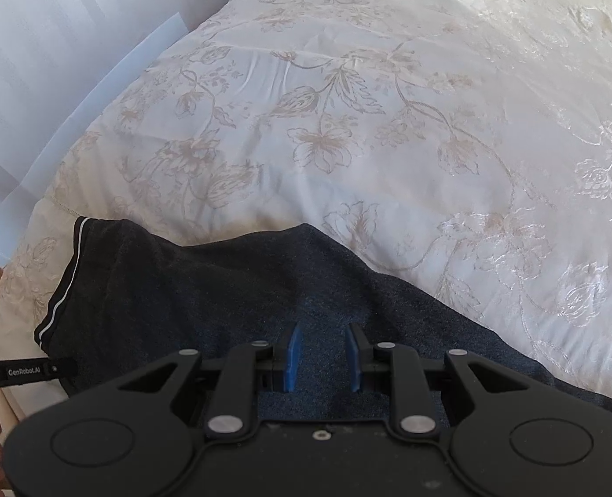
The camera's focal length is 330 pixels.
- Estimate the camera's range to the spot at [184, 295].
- About 23.8 cm.
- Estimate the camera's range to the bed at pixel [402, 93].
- About 32.5 cm.
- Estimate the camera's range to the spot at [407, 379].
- About 7.4 cm.
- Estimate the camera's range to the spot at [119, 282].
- About 25.7 cm.
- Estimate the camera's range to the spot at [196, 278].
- About 23.9 cm.
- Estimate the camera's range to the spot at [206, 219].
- About 30.1 cm.
